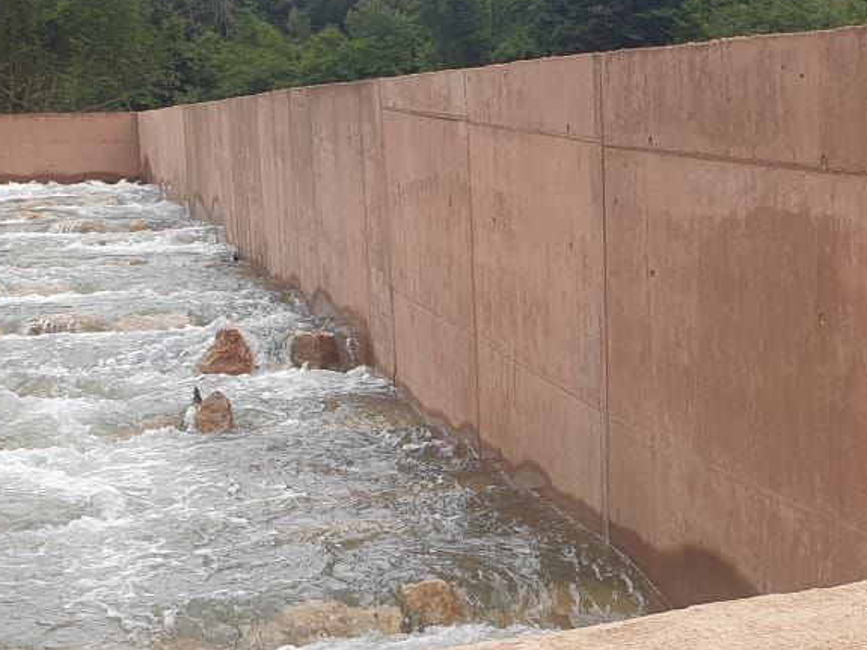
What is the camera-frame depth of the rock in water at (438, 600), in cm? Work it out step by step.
Edges: (398, 605), (468, 605)
Actual size across the line of sight ≈ 36.2 cm
Apparent size = 468 - 398 = 70 px
Focal length ≈ 1780 px
Depth = focal length * actual size / apparent size = 1780 * 36.2 / 70 = 920.5 cm
